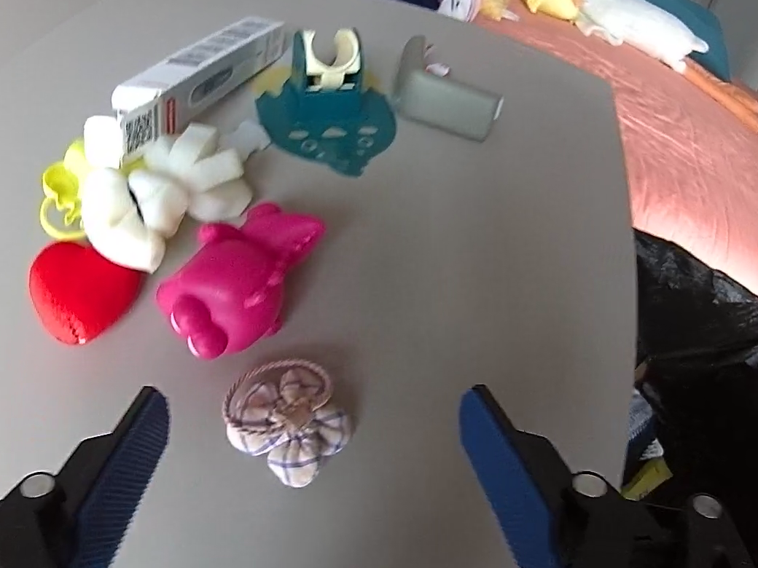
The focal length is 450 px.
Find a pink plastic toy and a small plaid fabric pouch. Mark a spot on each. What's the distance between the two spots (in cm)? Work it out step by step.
Pink plastic toy: pixel (238, 283), depth ~ 13.8 cm
Small plaid fabric pouch: pixel (289, 434), depth ~ 13.8 cm
Offset across the image ~ 5.0 cm
Depth offset = 13.8 - 13.8 = 0.0 cm
Distance = sqrt(offset across the image**2 + depth offset**2) = sqrt(5.0**2 + 0.0**2) = 5.0 cm
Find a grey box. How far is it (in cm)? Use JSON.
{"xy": [450, 105], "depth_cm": 22.5}
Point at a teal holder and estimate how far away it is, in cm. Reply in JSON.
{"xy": [329, 112], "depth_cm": 23.5}
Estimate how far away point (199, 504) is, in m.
0.13
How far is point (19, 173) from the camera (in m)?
0.21
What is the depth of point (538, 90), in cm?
28.3
